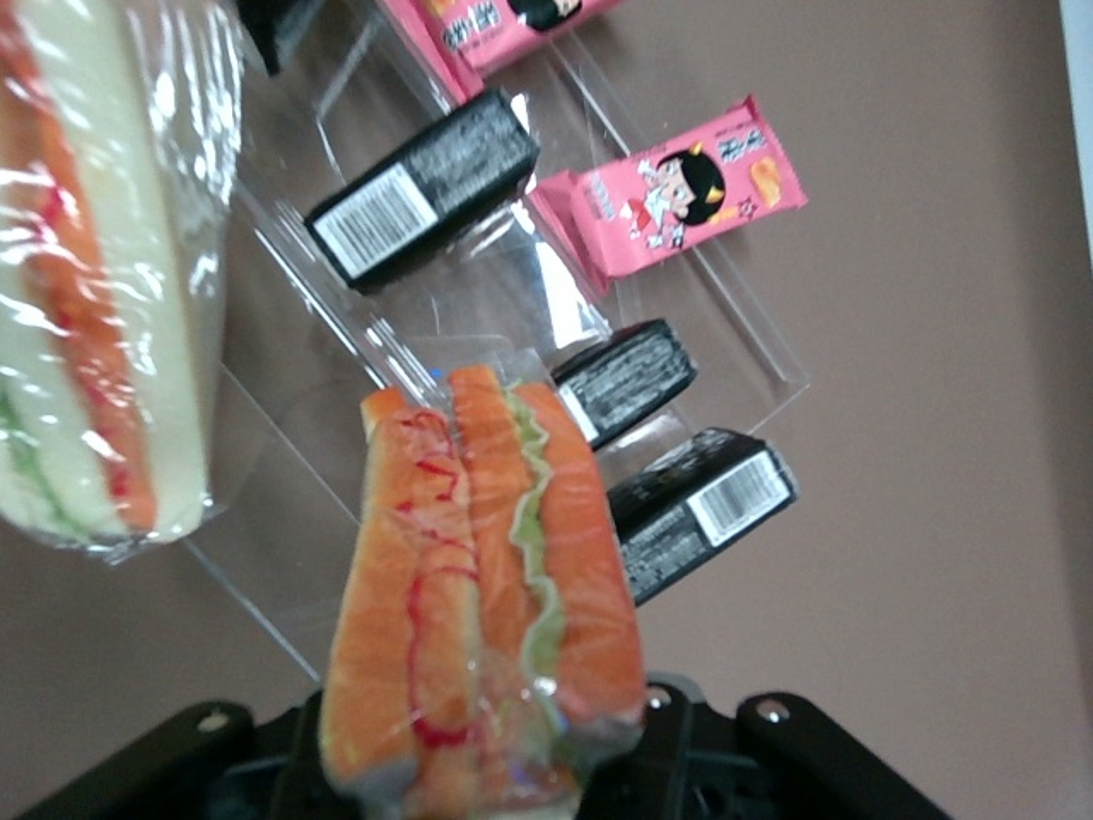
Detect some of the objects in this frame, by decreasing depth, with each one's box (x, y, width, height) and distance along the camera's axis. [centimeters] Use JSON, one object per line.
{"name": "clear plastic tray", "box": [190, 0, 618, 680], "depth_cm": 32.8}
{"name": "pink snack packet", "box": [529, 97, 277, 193], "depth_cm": 28.5}
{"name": "black box", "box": [608, 429, 188, 176], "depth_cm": 22.1}
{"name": "black box", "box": [552, 319, 145, 130], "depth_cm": 21.2}
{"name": "black box", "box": [306, 91, 232, 199], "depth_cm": 19.9}
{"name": "white wrapped sandwich", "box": [0, 0, 239, 554], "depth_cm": 10.1}

